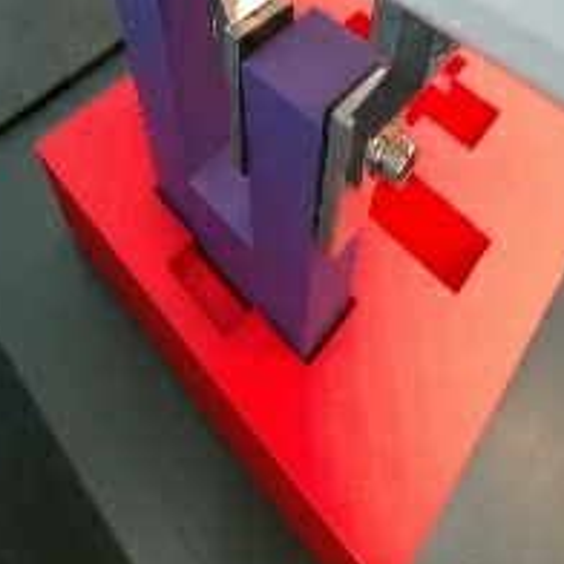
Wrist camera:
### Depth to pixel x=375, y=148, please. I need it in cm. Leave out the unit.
11.5

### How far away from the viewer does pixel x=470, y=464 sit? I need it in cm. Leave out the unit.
22.8

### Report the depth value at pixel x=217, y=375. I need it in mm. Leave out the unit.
184

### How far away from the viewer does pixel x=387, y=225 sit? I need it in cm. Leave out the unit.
26.8

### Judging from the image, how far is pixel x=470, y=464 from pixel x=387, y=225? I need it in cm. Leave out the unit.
10.7

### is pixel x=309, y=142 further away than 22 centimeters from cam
No

